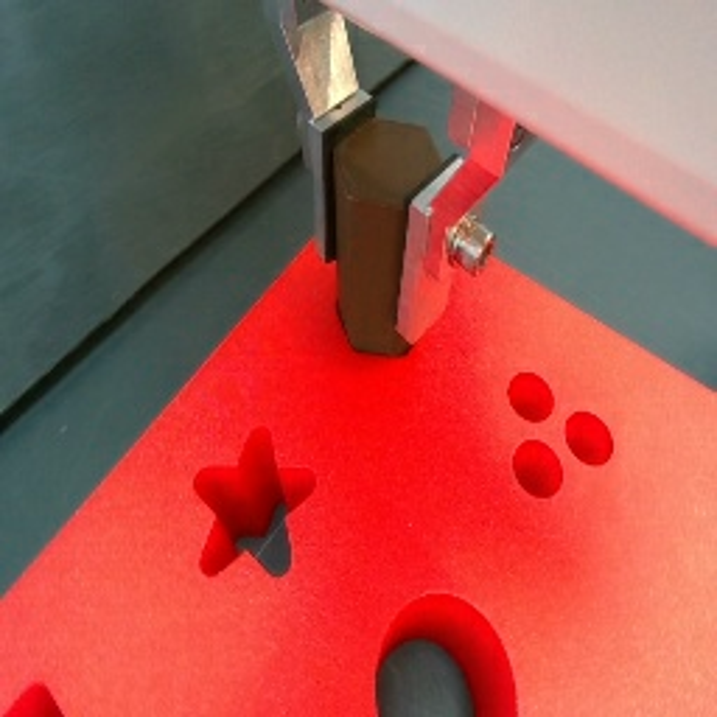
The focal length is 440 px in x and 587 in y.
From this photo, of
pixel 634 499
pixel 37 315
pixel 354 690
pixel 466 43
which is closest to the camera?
pixel 466 43

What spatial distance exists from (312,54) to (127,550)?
11.8 centimetres

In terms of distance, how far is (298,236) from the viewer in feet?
0.85

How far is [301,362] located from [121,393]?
0.365 feet

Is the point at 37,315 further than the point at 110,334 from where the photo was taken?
No

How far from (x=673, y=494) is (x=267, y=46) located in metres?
0.27

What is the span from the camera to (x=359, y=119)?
13.2 centimetres

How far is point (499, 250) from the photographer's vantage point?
250 mm

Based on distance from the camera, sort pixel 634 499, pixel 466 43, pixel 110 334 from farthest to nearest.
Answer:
pixel 110 334 > pixel 634 499 > pixel 466 43

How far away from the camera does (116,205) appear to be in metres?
0.23

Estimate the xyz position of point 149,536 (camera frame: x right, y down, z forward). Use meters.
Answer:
(-0.059, 0.039, 0.129)

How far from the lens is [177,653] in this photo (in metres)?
0.11

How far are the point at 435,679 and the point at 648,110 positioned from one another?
0.456ft

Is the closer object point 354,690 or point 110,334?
point 354,690

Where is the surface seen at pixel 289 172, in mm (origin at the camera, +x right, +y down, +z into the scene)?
(-39, -92, 284)

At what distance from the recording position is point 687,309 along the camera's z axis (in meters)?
0.23

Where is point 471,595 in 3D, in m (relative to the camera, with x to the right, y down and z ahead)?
(0.033, 0.048, 0.119)

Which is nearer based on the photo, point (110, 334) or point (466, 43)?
point (466, 43)

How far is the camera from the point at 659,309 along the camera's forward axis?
0.23 m

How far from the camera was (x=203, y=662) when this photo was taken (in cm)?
11.3

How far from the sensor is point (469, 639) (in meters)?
0.13

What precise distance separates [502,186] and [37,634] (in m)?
0.28

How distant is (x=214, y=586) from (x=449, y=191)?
0.10 meters
